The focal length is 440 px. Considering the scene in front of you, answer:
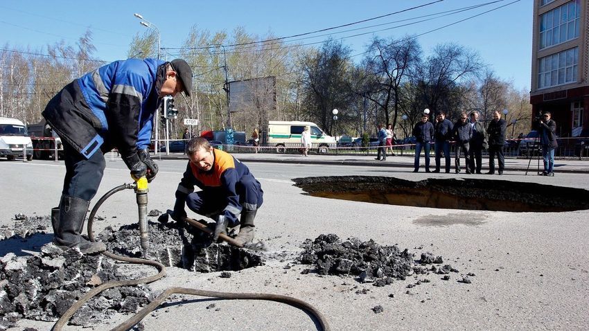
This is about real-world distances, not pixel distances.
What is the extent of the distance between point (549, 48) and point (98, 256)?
127ft

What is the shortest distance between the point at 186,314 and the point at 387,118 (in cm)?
4693

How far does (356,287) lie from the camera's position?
3.25 m

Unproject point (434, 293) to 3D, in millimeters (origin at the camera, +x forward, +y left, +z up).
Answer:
(3090, -974, -897)

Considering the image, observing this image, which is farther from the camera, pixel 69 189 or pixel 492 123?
pixel 492 123

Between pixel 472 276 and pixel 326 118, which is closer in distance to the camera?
pixel 472 276

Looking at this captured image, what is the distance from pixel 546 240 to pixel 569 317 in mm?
2142

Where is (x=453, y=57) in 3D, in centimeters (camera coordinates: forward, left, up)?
(4528, -1626, 1102)

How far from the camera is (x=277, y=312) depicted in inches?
112

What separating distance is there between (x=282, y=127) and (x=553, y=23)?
22612mm

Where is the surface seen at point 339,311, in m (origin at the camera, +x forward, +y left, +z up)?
(2.82, -0.29, -0.93)

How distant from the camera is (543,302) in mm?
2914

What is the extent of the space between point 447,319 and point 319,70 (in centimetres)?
4704

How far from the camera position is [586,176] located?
11758 mm

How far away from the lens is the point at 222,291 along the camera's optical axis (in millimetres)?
3219

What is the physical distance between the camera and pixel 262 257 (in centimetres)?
393

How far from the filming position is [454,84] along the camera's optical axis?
45.5m

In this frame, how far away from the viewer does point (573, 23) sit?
32.0 metres

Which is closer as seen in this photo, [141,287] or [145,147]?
[141,287]

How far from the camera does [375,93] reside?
160 feet

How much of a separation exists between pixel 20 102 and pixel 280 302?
6503cm

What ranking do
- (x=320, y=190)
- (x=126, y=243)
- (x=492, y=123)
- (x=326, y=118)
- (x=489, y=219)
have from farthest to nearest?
(x=326, y=118) > (x=492, y=123) > (x=320, y=190) > (x=489, y=219) > (x=126, y=243)

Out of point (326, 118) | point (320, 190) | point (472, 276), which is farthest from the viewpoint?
point (326, 118)
